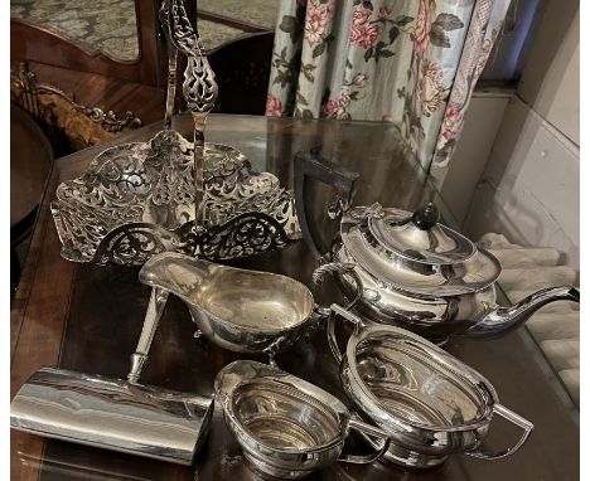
Prompt: Compute the depth of the ornate pierced metalwork at [163, 205] in camera coordinates. I need it in centimeters.
Response: 97.8

Prompt: What's the depth to the teapot spout at [520, 311]? I need it in centimeters.
Response: 79.1

Prompt: Can you tell how far the silver teapot is from the camera? I need it in centimeters.
Response: 79.1

Prompt: Point [131, 256] is how far from the camera? I need it in centimeters.
Response: 86.4

